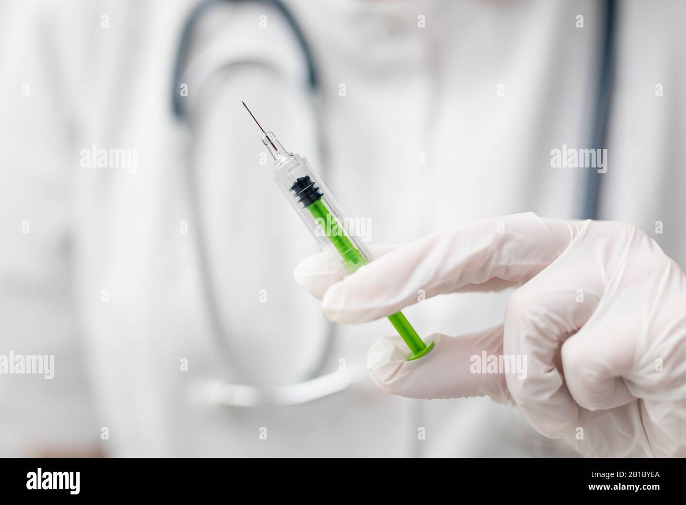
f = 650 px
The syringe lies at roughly 22 cm from the camera.
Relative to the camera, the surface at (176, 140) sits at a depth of 31 cm.
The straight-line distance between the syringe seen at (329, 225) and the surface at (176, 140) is 12 cm.
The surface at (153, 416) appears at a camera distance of 31 cm.
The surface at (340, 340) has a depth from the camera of 31 cm.
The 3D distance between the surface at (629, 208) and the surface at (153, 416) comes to 24 cm.
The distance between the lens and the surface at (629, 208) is 29 cm.
